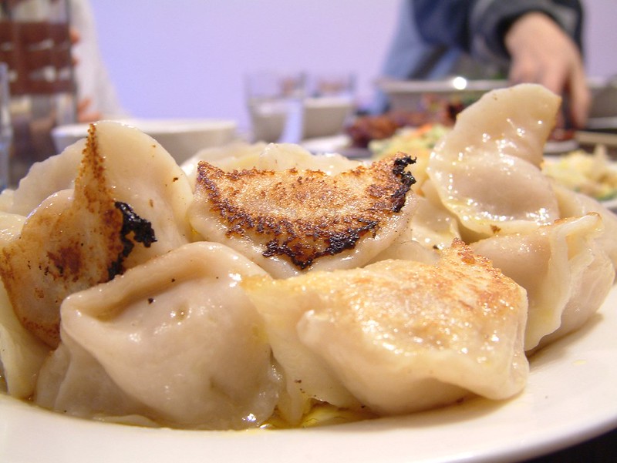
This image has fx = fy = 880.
Which of the point at (21, 82) or the pan-fried dumpling near (395, 333) is the shorter distance from the camera? the pan-fried dumpling near (395, 333)
Which of the small white bowl near (163, 133) or the point at (150, 353) is the shorter distance from the camera? the point at (150, 353)
Check: the point at (180, 347) nearer than 0.12 m to camera? nope
Find the depth of the point at (12, 273). 0.283 m
Please determine how far apart the point at (150, 353) and the small white bowl near (163, 133) are. 0.233 m
need distance the pan-fried dumpling near (395, 333) to the point at (180, 347) 0.066 m
What is the Euclidean distance between the point at (12, 273) and the point at (21, 82)? 0.408 m
